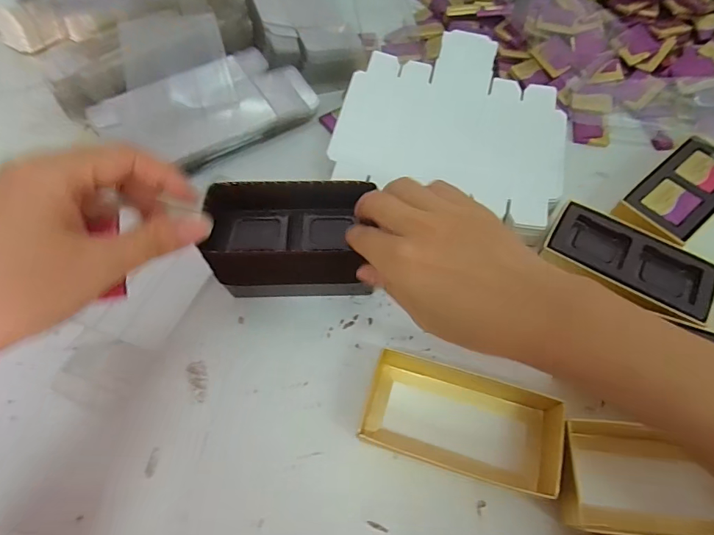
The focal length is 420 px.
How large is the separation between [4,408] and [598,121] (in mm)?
532

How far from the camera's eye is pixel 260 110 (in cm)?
38.1

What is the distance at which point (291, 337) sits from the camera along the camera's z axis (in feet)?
1.01

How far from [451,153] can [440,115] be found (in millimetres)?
42

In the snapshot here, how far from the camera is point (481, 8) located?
45.2cm

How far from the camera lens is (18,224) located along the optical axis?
0.17 metres

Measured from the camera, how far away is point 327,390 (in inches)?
11.33

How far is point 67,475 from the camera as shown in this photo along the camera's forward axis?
26.8 centimetres

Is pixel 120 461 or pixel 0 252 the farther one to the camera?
pixel 120 461

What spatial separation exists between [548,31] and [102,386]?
509mm

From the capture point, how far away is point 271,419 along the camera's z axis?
0.920 ft

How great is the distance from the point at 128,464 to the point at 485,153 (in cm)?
34.7

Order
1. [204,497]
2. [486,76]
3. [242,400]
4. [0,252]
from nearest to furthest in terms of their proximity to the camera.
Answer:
[0,252]
[204,497]
[242,400]
[486,76]

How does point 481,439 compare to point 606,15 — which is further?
point 606,15

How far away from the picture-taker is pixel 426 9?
19.84 inches

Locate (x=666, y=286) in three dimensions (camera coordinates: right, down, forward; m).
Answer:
(0.221, 0.014, 0.289)

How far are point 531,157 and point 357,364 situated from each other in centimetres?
22.3

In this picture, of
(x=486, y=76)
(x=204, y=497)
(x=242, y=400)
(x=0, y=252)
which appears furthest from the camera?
(x=486, y=76)

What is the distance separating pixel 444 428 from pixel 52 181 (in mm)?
252

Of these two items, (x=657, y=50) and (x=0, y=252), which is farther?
(x=657, y=50)

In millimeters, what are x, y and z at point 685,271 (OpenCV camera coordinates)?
(237, 3, 292)

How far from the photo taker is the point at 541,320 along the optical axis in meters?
0.18

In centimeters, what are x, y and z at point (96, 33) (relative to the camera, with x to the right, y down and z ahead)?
(-27.2, -24.6, 45.3)
